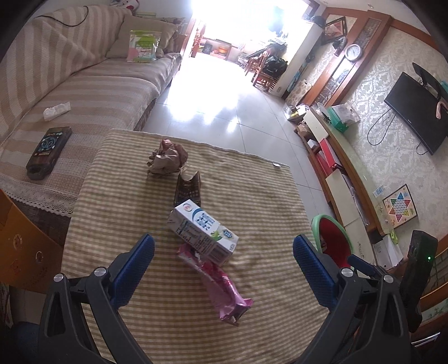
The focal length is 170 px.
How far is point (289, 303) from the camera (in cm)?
26.9
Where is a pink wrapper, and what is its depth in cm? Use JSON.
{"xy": [221, 288], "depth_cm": 21.2}
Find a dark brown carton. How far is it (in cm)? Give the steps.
Position in the image: (190, 188)
Opposite edges: (176, 187), (200, 186)
Span in the image = sqrt((200 - 176)^2 + (187 - 186)^2) = 24 px
True span: about 4.6 cm
Distance = focal length * true span / span in the image = 170 * 4.6 / 24 = 32.6 cm
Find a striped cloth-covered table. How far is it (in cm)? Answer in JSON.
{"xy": [251, 196], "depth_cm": 39.8}
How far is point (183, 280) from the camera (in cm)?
23.8
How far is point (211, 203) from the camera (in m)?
0.34
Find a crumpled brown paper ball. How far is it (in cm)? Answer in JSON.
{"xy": [167, 158], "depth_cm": 28.3}
